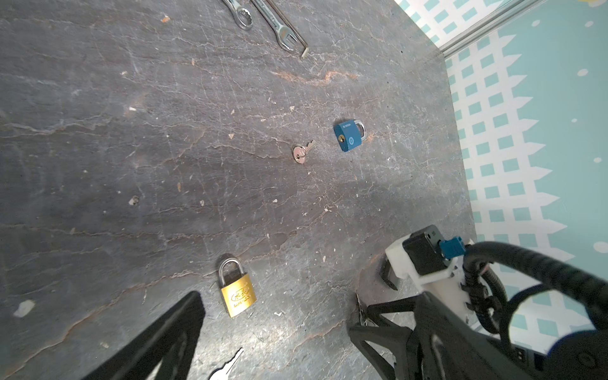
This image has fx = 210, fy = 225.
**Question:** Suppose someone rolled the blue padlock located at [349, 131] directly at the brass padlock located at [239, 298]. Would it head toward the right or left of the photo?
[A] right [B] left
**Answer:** [B]

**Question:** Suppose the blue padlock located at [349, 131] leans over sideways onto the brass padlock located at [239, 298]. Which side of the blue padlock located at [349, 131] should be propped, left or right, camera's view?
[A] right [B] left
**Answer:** [B]

